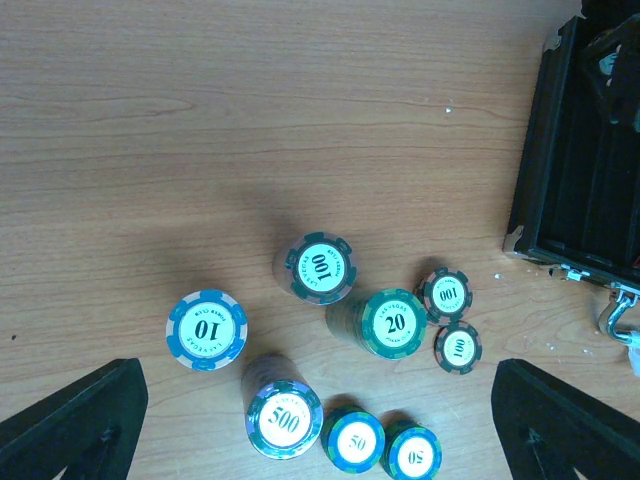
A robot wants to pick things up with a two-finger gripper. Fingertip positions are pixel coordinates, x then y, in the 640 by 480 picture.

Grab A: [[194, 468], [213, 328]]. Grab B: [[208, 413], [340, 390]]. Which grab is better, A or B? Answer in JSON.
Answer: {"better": "B", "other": "misses"}

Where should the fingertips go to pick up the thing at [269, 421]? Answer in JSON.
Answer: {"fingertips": [[227, 426], [325, 376]]}

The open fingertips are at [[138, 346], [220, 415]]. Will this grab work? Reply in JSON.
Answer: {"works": false, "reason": "slips"}

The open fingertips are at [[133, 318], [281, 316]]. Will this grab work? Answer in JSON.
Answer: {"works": true}

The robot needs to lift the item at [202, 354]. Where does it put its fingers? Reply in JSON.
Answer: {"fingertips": [[157, 305], [260, 341]]}

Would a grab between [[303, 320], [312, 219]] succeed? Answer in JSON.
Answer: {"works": true}

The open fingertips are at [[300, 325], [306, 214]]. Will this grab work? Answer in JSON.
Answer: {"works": true}

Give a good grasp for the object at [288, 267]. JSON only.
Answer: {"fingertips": [[304, 220], [317, 318]]}

